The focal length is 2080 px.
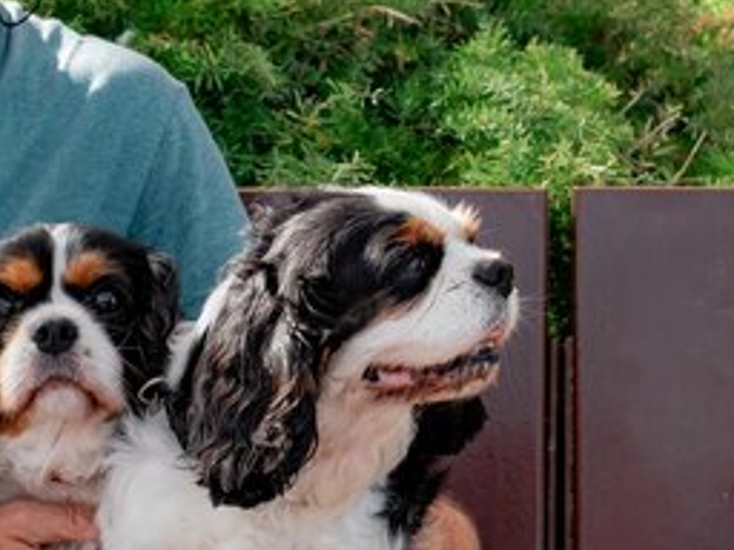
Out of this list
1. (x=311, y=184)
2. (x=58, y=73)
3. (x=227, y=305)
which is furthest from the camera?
(x=311, y=184)

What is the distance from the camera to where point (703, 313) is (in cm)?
342

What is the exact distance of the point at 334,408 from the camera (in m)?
2.61

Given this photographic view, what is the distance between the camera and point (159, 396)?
279 centimetres

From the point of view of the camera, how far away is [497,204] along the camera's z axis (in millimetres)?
3429

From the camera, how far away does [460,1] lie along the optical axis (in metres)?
4.33

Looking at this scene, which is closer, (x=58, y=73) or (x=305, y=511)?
(x=305, y=511)

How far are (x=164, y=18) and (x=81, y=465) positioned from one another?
1.58m

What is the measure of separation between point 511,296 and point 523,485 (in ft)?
2.91

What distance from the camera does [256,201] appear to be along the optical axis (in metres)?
3.51

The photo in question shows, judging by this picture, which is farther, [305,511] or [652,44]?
[652,44]

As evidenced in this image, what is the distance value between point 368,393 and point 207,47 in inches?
66.1

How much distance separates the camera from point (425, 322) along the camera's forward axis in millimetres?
2543

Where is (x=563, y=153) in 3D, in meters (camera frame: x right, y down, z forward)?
(0.36, -0.22, 3.80)

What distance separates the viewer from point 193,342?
271 cm

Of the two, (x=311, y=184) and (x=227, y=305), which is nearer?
(x=227, y=305)

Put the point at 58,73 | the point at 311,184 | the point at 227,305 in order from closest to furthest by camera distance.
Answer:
the point at 227,305 → the point at 58,73 → the point at 311,184

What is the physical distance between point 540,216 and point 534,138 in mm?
487

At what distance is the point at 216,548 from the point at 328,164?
1.42 m

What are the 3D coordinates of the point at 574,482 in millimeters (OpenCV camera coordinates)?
(341, 341, 3449)

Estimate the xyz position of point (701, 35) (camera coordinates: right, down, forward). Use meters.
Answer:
(0.74, -0.53, 4.62)

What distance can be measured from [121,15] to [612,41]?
3.54 ft

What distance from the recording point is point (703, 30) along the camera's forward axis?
460cm
